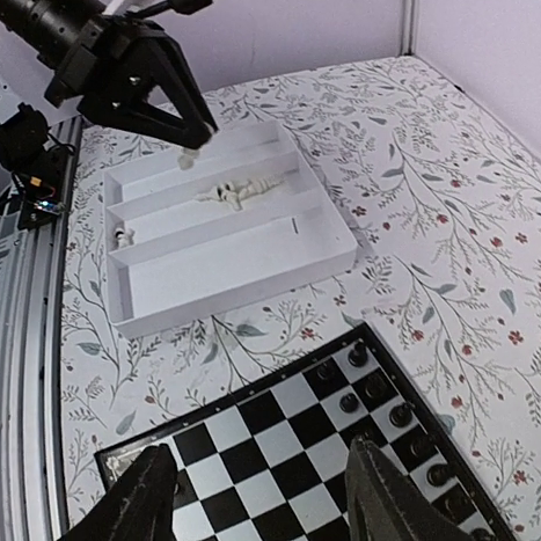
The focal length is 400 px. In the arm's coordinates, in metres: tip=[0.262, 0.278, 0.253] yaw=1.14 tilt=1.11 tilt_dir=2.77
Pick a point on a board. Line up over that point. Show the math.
Board: at (260, 454)
Spot straight below the gripper: (292, 503)
Gap right in the picture ≈ -0.025 m
Gap up in the picture ≈ 0.042 m
Picture right, in the arm's axes = (cos(yaw), sin(yaw)) = (cos(1.14), sin(1.14)) = (0.418, 0.909)
Picture up, in the arm's axes = (-sin(yaw), cos(yaw)) = (-0.909, 0.418)
Move = gap right * picture right + gap up * picture up = -0.025 * (0.418, 0.909) + 0.042 * (-0.909, 0.418) = (-0.049, -0.005) m
Target = tip + move = (0.262, 0.278) + (-0.049, -0.005) = (0.213, 0.273) m
Distance to move = sqrt((-0.049)^2 + (-0.005)^2) = 0.049 m
Lined up to begin with (within 0.02 m)? 0.049 >= 0.02, so no
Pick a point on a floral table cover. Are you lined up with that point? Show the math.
Floral table cover: at (484, 277)
Spot straight below the gripper: (292, 503)
Gap right in the picture ≈ 0.228 m
Gap up in the picture ≈ 0.205 m
Picture right, in the arm's axes = (cos(yaw), sin(yaw)) = (cos(1.14), sin(1.14)) = (0.418, 0.909)
Picture up, in the arm's axes = (-sin(yaw), cos(yaw)) = (-0.909, 0.418)
Move = gap right * picture right + gap up * picture up = 0.228 * (0.418, 0.909) + 0.205 * (-0.909, 0.418) = (-0.091, 0.293) m
Target = tip + move = (0.262, 0.278) + (-0.091, 0.293) = (0.171, 0.571) m
Distance to move = sqrt((-0.091)^2 + 0.293^2) = 0.307 m
Lined up (within 0.02 m)? 0.307 >= 0.02, so no
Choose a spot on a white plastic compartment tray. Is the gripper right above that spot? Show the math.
White plastic compartment tray: at (200, 260)
Spot straight below the gripper: (292, 503)
Gap right in the picture ≈ -0.090 m
Gap up in the picture ≈ 0.263 m
Picture right, in the arm's axes = (cos(yaw), sin(yaw)) = (cos(1.14), sin(1.14)) = (0.418, 0.909)
Picture up, in the arm's axes = (-sin(yaw), cos(yaw)) = (-0.909, 0.418)
Move = gap right * picture right + gap up * picture up = -0.090 * (0.418, 0.909) + 0.263 * (-0.909, 0.418) = (-0.277, 0.028) m
Target = tip + move = (0.262, 0.278) + (-0.277, 0.028) = (-0.015, 0.306) m
Distance to move = sqrt((-0.277)^2 + 0.028^2) = 0.278 m
Lined up (within 0.02 m)? 0.278 >= 0.02, so no
